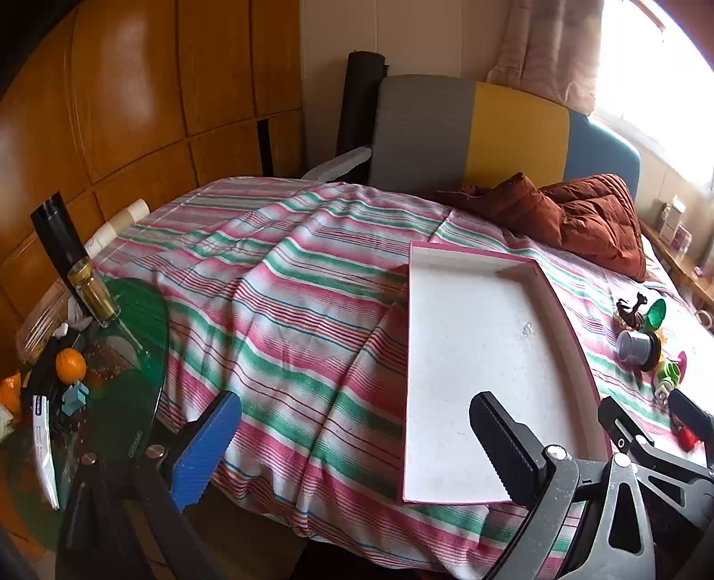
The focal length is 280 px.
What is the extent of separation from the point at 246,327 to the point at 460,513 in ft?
0.853

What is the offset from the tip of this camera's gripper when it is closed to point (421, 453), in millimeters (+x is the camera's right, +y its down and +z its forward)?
(51, 73, 53)

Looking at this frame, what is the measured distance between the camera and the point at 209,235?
1.417 ft

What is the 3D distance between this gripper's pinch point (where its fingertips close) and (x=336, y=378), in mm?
107

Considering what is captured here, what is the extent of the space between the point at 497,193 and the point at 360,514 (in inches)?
20.21

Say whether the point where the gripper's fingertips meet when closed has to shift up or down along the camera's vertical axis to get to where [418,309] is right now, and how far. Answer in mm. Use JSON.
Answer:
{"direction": "up", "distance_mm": 37}

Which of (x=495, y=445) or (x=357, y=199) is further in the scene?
(x=357, y=199)

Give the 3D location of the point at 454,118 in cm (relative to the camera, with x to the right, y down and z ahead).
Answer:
(36.4, -70.8, 77.3)

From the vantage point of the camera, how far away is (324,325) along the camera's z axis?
28.3cm

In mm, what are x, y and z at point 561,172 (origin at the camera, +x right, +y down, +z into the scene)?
(753, -505, 688)

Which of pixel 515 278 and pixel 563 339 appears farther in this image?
pixel 515 278

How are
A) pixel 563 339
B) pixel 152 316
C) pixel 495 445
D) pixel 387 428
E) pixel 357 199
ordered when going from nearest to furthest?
pixel 495 445 < pixel 387 428 < pixel 563 339 < pixel 152 316 < pixel 357 199

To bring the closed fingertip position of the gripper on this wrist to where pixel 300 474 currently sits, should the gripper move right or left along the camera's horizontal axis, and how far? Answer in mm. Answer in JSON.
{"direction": "left", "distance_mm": 40}

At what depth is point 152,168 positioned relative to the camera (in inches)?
23.78

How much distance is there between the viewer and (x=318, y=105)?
1136mm

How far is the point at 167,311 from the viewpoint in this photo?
0.298 metres

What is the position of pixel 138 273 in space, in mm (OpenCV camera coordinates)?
(-379, -66, 368)

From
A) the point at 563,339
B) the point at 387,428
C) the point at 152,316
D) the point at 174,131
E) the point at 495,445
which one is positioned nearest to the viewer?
the point at 495,445

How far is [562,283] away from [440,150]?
76.6 cm

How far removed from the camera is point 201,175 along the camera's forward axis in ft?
2.648

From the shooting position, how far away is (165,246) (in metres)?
0.430

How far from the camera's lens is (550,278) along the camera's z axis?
340 mm

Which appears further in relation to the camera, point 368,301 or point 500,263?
point 500,263

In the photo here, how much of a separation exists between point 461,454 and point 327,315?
0.192 meters

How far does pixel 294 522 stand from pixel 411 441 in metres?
0.111

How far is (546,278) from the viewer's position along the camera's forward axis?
0.292 meters

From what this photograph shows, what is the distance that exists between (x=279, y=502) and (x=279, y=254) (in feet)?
1.005
